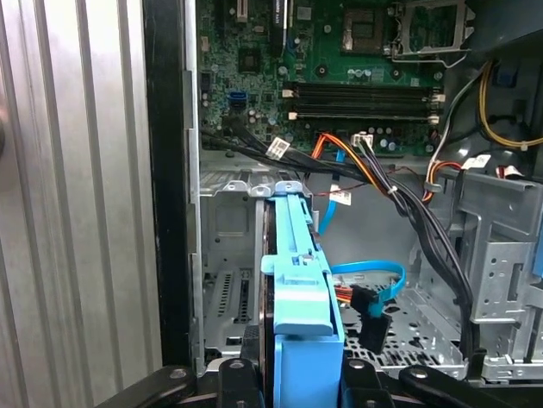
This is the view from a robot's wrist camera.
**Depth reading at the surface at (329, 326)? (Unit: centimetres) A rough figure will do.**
10 cm

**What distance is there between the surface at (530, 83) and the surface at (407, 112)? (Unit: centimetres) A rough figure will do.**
14 cm

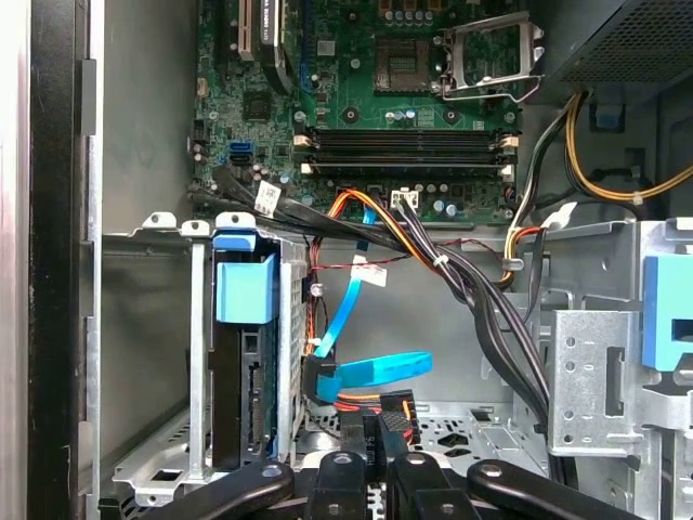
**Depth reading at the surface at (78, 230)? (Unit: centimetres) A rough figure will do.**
18 cm

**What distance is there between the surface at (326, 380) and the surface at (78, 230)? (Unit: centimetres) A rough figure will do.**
14 cm

